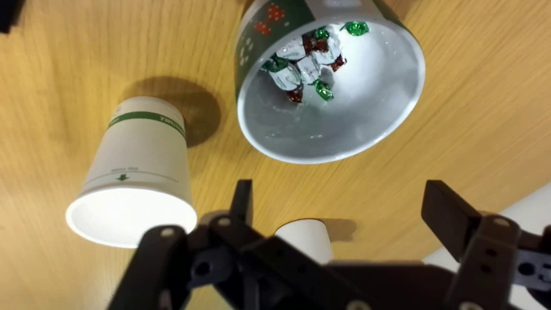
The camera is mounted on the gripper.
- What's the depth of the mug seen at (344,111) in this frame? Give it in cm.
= 26.4
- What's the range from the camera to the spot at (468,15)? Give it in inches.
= 10.8
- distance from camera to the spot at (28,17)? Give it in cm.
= 21.3
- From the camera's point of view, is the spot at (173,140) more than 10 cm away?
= yes
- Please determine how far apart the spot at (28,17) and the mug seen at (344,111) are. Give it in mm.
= 236
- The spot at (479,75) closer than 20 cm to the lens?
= no
